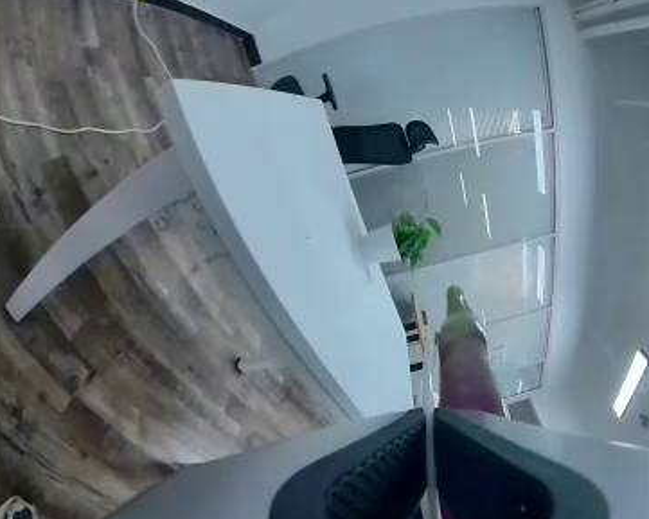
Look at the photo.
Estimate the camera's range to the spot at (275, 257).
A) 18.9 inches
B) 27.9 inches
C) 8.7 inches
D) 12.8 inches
D
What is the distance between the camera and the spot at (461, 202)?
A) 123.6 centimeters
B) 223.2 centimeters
B
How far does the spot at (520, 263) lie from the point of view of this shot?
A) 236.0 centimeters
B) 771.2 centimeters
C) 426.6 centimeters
A
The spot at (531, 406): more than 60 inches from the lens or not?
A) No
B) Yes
B
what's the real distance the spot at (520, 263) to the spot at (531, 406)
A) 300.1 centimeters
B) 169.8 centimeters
A
